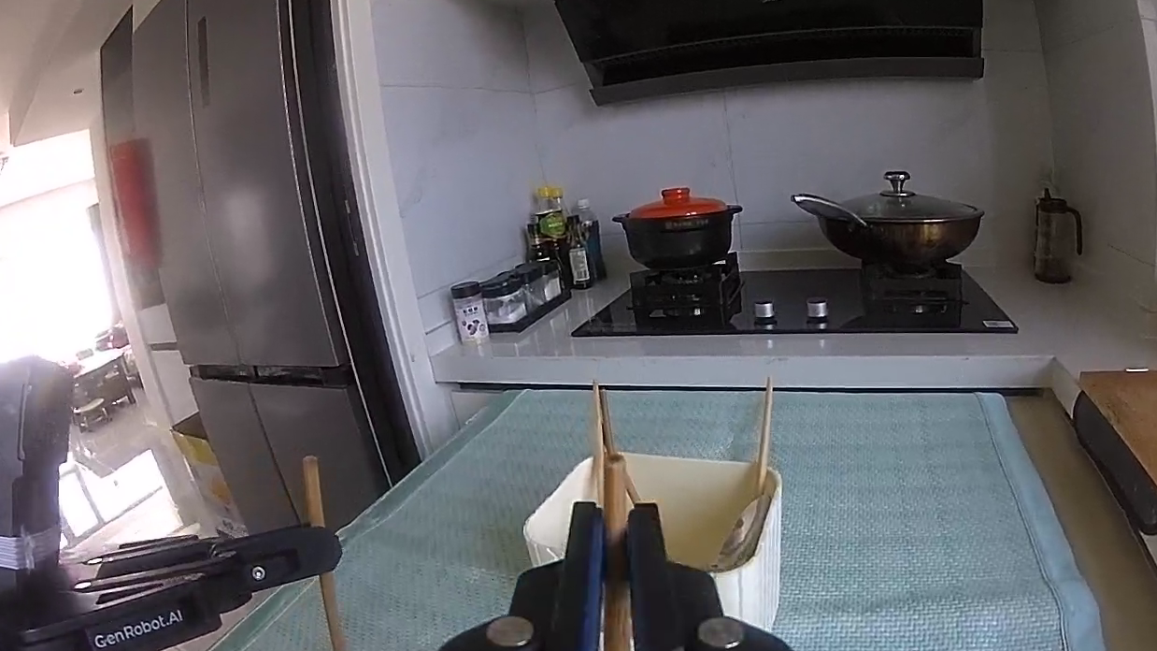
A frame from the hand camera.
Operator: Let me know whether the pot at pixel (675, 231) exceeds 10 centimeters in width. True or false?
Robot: true
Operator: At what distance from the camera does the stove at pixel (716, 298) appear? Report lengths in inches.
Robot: The stove at pixel (716, 298) sits about 41.0 inches away.
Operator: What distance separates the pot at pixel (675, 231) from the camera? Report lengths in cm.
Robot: The depth is 102.0 centimeters.
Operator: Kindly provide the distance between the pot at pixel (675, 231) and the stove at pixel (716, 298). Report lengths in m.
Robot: roughly 0.145 meters
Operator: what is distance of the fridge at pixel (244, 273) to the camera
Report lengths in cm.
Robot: Around 108.4 centimeters.
